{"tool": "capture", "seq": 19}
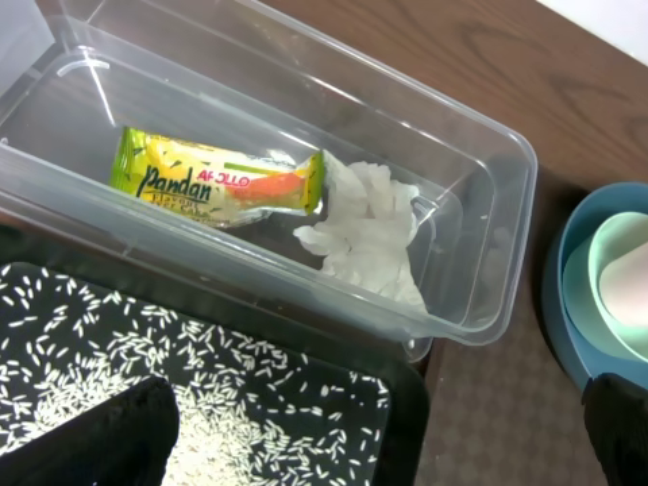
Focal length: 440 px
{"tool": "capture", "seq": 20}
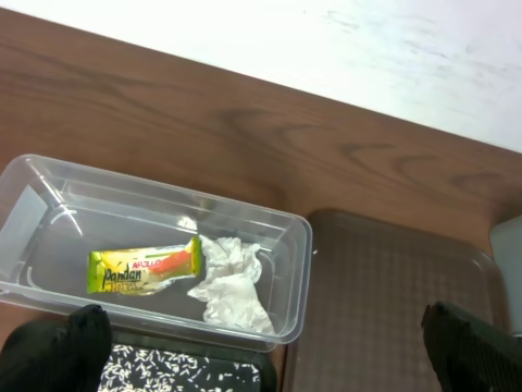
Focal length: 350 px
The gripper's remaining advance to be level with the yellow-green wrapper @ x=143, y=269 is 26.5cm.
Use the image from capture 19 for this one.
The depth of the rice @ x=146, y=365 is 25.3cm.
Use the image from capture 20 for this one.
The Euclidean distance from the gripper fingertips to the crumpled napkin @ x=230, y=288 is 31.5cm.
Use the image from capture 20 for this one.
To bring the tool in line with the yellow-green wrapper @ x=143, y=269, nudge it left.
